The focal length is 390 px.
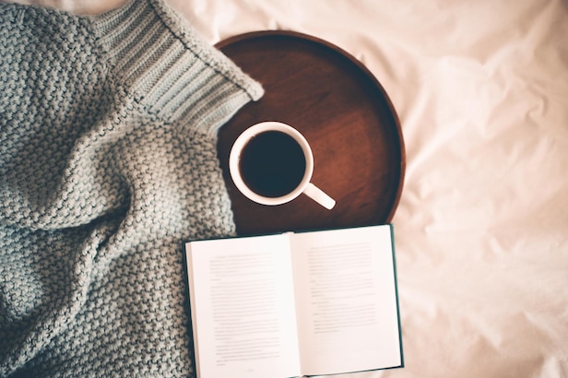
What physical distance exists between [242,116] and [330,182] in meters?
0.18

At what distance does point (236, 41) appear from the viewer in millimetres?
637

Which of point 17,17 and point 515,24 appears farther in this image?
point 515,24

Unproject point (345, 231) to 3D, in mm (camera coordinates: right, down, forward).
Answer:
(97, 68, 621)

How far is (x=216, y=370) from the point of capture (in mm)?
617

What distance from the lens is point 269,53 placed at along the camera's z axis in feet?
2.10

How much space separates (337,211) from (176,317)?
0.30 m

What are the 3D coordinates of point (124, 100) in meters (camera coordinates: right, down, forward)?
(-0.24, -0.13, 0.60)

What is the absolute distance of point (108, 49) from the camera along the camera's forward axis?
2.00ft

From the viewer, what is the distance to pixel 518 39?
28.9 inches

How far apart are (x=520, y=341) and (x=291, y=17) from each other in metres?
0.73

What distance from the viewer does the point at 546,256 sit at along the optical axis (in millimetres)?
733

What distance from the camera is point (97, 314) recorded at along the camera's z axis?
0.60 meters

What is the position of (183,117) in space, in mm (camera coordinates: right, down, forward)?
(-162, -115, 636)

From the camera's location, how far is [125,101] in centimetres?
60

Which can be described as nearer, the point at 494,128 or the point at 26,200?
the point at 26,200

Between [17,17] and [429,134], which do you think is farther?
[429,134]

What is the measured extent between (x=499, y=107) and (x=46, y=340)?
0.86 meters

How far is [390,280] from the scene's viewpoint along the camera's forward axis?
0.64 m

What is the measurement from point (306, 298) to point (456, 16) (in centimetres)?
58

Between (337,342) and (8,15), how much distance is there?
28.1 inches
